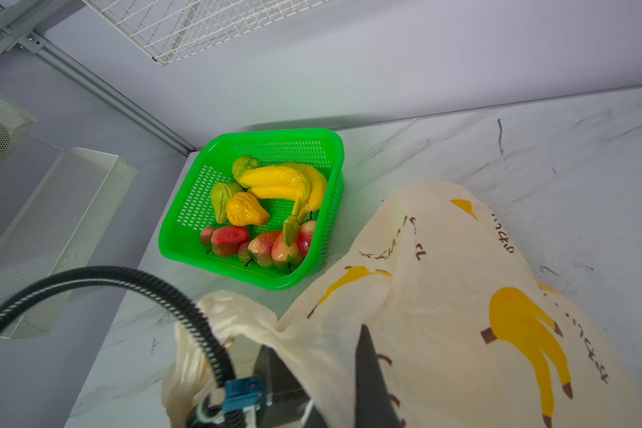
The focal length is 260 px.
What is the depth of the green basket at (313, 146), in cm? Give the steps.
True span ≈ 26.3 cm
Edges: (233, 278), (272, 131)
Apparent span = √((272 − 233)² + (278 − 131)²) = 152 px
Depth = focal length × true span / apparent span = 260 × 26.3 / 152 = 45.0 cm
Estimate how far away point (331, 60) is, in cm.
45.3
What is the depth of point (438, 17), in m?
0.363
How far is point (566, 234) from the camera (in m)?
0.337
